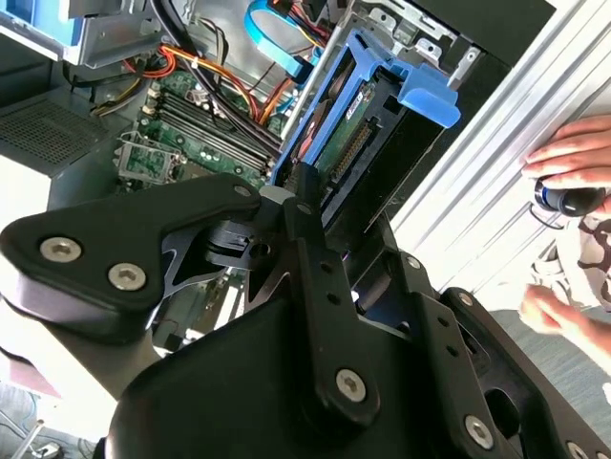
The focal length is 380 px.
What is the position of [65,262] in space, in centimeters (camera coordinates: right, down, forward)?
(-4.1, 0.6, 6.5)

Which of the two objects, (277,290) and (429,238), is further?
(429,238)

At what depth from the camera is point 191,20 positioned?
335 mm

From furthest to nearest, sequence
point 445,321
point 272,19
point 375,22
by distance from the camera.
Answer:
point 272,19
point 375,22
point 445,321

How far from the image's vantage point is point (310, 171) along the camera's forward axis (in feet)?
0.49

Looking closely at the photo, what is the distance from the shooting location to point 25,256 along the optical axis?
62 millimetres

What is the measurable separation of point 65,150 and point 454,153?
40.6 centimetres

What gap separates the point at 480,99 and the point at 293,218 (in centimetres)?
18.8

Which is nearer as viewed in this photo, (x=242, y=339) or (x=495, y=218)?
(x=242, y=339)

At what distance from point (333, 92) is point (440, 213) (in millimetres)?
348

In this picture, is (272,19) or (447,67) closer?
(447,67)

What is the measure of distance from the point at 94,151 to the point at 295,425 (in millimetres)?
392

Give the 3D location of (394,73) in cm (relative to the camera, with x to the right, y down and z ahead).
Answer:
(3.1, -5.3, 12.9)

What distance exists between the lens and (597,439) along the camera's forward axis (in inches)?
3.28

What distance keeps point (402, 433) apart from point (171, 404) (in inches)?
1.61

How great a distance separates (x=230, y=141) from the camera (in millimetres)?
429

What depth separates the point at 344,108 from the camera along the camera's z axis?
145 millimetres

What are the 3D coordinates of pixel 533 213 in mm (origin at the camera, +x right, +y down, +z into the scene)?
(282, -17, 462)

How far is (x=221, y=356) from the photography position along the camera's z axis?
66 millimetres

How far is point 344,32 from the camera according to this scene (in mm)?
248

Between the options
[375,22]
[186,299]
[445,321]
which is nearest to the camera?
[445,321]

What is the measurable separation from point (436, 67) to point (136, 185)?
1.240 ft

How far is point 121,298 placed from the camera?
0.210ft
